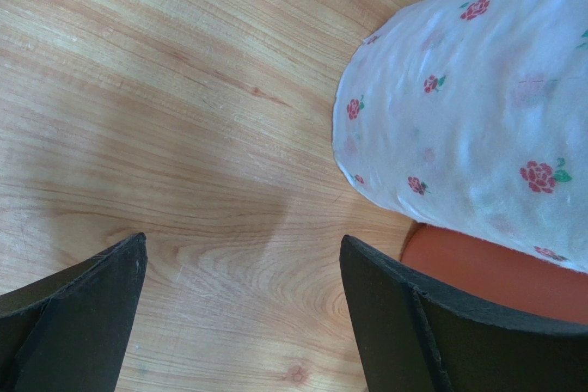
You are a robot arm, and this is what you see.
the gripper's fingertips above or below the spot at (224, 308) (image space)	Above.
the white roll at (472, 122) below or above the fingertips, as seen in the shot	Above.
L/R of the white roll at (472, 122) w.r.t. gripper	Right.
